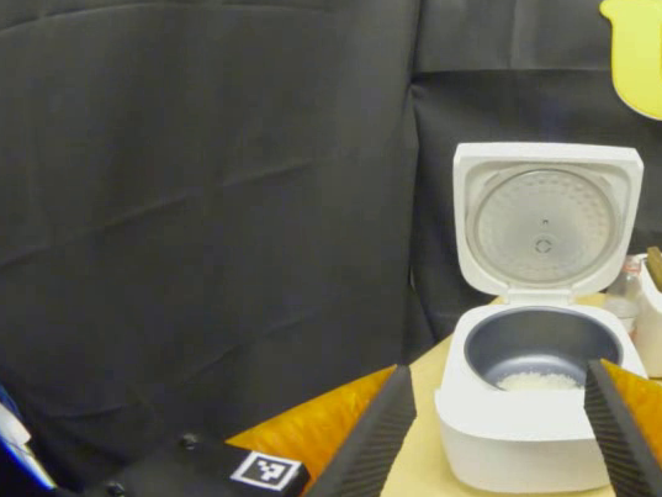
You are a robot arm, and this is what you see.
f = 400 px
more remote of the open rice cooker at (530,381) and point (254,242): Point (254,242).
point (497,95) depth value: 90.9 cm.
point (508,12)-point (546,193) closer to camera: Point (546,193).
closer to camera (point (261,201) vs point (483,185)): Point (483,185).
point (254,242) to point (508,12) straight line: 94.9 cm.
